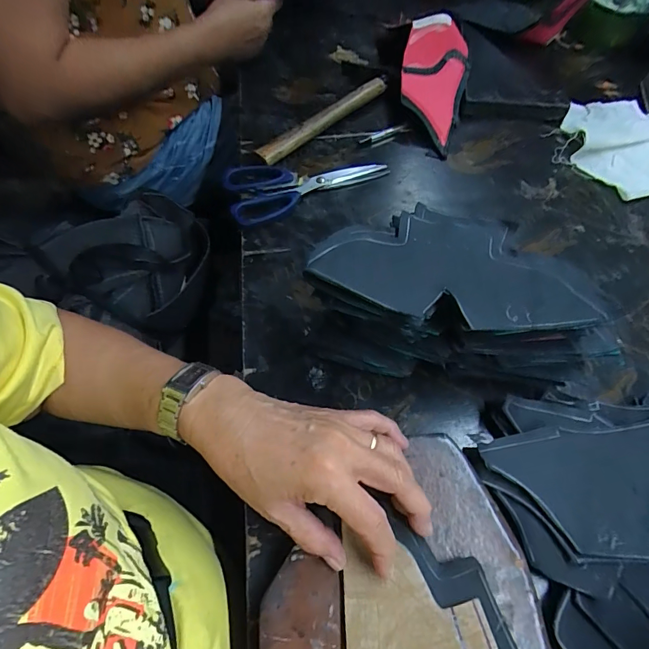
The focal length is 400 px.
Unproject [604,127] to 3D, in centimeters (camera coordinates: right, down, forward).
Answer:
(33.3, -23.5, 47.3)

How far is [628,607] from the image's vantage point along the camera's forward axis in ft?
0.865

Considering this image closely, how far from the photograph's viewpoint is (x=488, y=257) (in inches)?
11.28

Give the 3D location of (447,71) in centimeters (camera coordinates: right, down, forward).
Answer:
(15.1, -31.1, 49.0)

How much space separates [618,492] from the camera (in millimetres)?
267

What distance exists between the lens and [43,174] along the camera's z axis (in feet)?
4.368

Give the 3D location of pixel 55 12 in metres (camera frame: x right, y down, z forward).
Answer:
(-0.309, -0.358, 0.457)

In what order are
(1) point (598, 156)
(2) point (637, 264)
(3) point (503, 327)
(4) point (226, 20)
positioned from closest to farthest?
(3) point (503, 327) < (2) point (637, 264) < (1) point (598, 156) < (4) point (226, 20)

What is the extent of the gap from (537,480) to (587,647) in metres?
0.103

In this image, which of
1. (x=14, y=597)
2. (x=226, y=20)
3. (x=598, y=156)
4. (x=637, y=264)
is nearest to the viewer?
(x=14, y=597)

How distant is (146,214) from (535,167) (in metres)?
0.482

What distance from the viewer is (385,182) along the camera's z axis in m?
0.465

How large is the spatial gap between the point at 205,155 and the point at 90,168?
0.602ft

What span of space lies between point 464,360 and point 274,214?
0.256 m

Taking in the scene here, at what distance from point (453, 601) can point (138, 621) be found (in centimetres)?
18.4

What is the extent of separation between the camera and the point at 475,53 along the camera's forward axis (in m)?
0.504

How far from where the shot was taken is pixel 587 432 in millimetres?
288

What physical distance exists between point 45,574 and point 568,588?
0.301 meters

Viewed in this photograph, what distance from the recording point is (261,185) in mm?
468

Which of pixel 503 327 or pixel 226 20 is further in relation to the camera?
pixel 226 20

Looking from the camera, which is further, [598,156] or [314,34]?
[314,34]

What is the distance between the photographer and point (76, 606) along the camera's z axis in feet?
0.595

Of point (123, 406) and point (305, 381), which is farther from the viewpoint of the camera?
point (305, 381)
